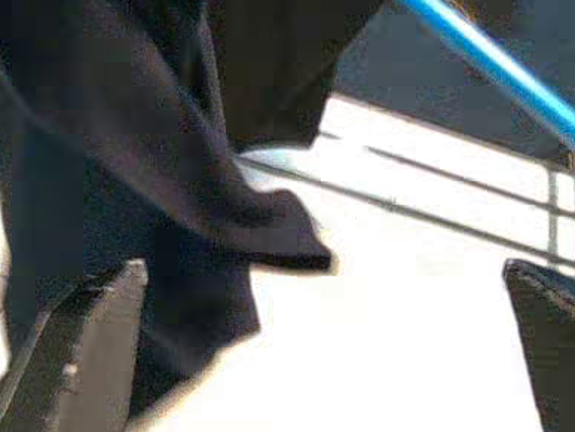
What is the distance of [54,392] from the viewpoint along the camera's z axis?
7.4cm

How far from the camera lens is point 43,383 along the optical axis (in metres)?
0.076

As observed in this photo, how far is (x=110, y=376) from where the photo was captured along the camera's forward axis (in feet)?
0.301

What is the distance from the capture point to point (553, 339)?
95 mm

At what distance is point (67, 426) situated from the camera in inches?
2.94

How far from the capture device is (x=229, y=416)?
896mm

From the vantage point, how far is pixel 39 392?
0.074m
